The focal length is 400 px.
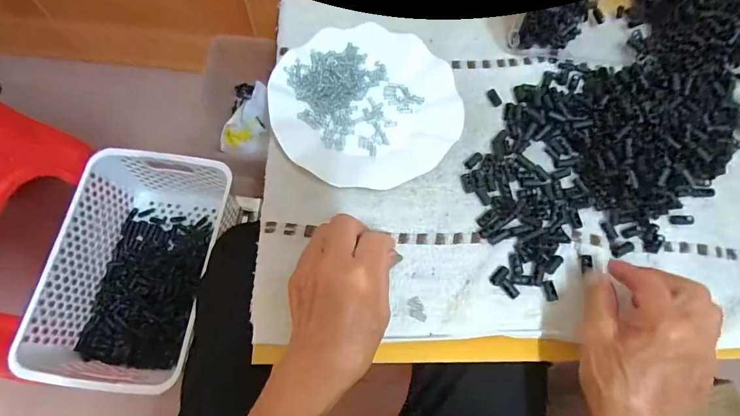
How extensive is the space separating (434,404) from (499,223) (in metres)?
0.187

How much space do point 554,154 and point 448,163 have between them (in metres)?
0.108

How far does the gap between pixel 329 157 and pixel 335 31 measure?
5.64 inches

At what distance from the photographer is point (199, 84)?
89.0 centimetres

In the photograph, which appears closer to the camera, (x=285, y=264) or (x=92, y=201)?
(x=285, y=264)

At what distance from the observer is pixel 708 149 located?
388mm

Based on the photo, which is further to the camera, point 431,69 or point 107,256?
point 107,256

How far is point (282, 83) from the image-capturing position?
39.5 centimetres

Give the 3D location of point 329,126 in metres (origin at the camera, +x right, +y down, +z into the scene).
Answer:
(-0.040, -0.082, 0.399)

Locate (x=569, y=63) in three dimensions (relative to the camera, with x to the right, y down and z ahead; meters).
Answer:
(0.223, -0.162, 0.445)

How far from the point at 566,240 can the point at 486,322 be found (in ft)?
0.364

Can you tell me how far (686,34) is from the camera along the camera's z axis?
17.06 inches

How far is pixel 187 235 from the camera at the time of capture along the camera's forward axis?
64.2cm

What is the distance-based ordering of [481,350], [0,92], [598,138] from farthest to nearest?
1. [0,92]
2. [598,138]
3. [481,350]

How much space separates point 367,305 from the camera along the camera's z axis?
27.7 cm

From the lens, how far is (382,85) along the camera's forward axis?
1.376 feet

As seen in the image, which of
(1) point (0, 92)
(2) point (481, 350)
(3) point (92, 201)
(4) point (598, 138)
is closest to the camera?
(2) point (481, 350)

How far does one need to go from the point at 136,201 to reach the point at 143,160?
0.340ft

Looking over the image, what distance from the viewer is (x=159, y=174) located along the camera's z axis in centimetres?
62.2

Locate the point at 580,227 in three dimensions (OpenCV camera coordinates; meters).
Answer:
(0.199, 0.019, 0.375)

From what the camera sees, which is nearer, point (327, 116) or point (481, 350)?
point (481, 350)

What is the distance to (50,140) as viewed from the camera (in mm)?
550

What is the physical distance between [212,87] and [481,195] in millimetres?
755
